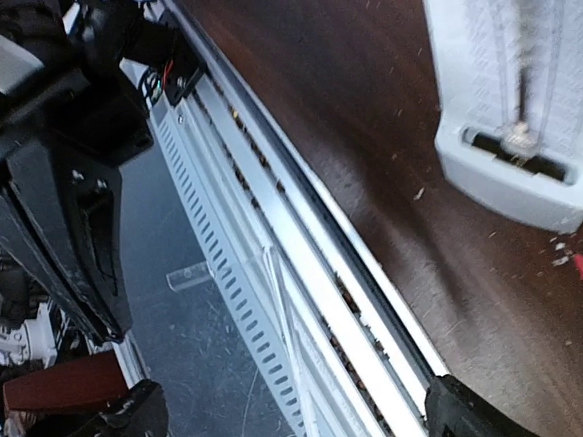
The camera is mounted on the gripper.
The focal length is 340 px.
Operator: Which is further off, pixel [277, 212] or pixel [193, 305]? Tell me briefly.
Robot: Pixel [193, 305], it's more distant.
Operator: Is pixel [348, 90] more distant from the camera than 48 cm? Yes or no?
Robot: no
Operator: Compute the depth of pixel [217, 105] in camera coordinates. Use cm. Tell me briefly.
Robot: The camera is 34.6 cm from pixel [217, 105].
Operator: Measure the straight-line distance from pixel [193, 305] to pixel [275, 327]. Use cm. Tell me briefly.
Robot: Approximately 11.5 cm.
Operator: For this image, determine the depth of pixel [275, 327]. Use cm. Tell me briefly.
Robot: Close to 27.4 cm.
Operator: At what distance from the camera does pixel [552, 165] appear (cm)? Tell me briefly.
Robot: It's roughly 11.3 cm from the lens.
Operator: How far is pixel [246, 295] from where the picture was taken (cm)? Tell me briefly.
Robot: Roughly 29.8 cm.
